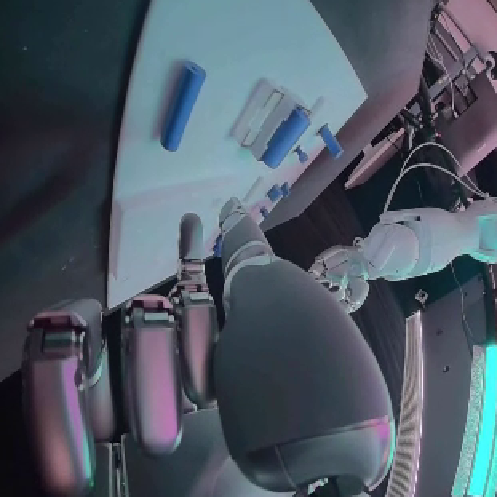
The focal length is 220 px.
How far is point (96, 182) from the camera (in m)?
0.135
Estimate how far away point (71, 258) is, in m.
0.174
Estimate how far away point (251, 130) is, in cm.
18.0
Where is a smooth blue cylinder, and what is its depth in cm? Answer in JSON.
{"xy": [192, 77], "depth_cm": 10.1}
